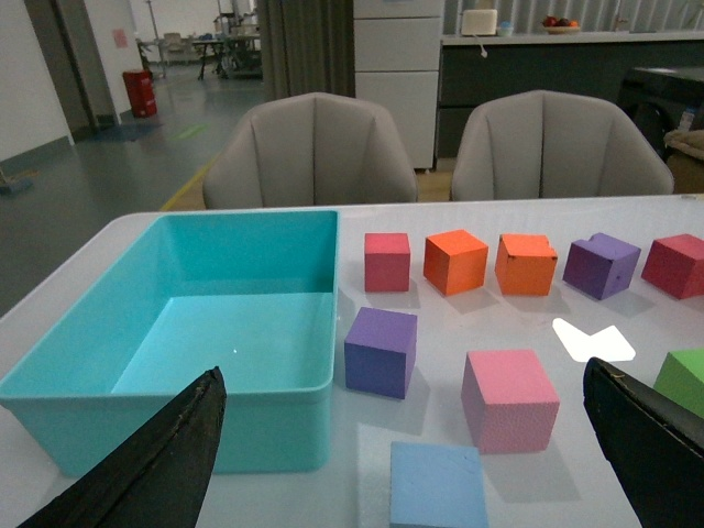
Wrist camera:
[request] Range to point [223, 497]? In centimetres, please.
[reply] 34.3cm
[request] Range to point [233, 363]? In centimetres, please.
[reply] 47.8cm
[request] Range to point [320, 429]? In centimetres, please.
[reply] 32.8cm
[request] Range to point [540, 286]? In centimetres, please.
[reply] 56.0cm
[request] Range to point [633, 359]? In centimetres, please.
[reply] 46.8cm
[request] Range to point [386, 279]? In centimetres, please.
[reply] 57.7cm
